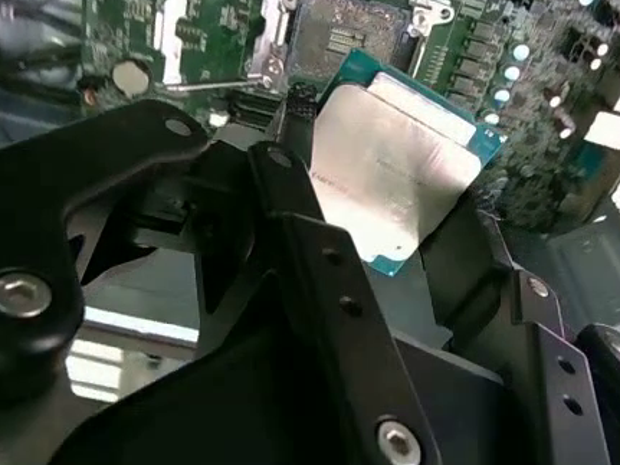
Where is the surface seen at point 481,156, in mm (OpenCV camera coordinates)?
(42, -19, 139)

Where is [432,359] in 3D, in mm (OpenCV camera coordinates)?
(19, 19, 88)

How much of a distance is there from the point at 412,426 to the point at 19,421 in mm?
43

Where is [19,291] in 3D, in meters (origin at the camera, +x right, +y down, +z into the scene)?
(-0.032, 0.006, 0.064)

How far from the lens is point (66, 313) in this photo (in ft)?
0.21

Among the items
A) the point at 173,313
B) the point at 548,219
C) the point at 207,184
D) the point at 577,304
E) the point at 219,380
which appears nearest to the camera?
the point at 219,380

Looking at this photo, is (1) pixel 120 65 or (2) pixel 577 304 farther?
(1) pixel 120 65

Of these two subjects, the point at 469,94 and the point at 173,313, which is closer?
the point at 173,313

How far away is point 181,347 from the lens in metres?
0.24

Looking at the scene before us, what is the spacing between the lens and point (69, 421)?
0.07 meters

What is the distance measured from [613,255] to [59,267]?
0.28 meters

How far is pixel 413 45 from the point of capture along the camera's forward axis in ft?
1.00

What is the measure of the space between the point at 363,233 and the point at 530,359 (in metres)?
0.07

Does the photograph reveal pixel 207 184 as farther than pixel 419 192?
No

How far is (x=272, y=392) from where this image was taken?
72 mm

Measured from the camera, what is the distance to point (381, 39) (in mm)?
303

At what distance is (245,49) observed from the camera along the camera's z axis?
1.035ft

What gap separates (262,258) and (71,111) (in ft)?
1.04

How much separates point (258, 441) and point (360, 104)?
88 millimetres

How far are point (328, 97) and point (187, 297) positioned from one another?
5.78 inches

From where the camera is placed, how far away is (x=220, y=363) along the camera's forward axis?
7.2 cm

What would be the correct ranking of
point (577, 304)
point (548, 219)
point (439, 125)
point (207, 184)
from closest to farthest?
point (207, 184) < point (439, 125) < point (577, 304) < point (548, 219)

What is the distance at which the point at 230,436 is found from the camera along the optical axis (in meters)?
0.06
